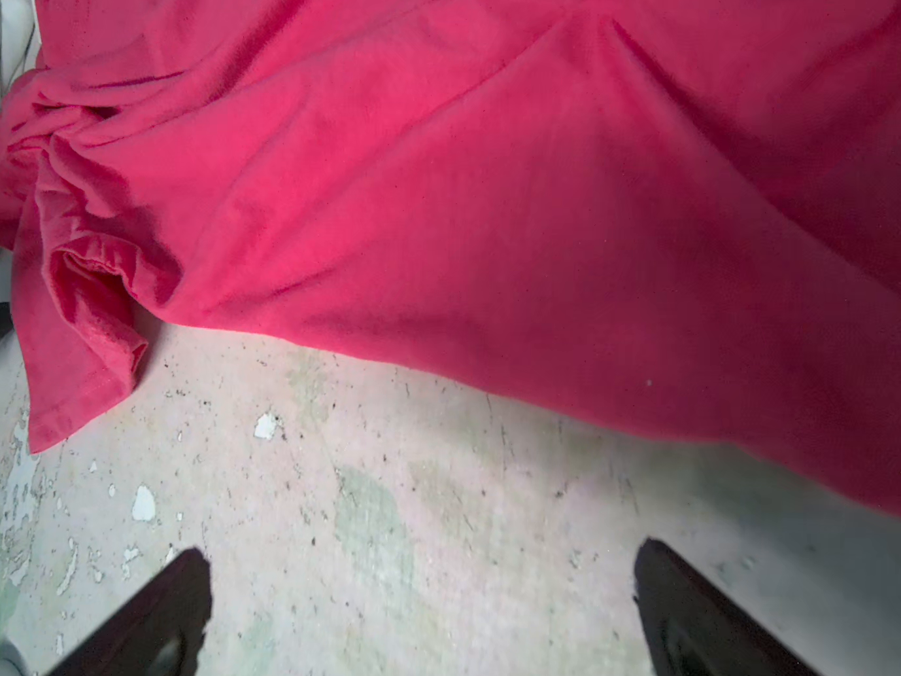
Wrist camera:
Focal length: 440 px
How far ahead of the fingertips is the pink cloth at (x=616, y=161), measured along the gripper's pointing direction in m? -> Still 0.063 meters.
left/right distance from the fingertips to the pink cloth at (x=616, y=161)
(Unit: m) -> It's 0.057 meters to the right.
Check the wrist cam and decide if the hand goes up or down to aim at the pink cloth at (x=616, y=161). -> In the picture, up.
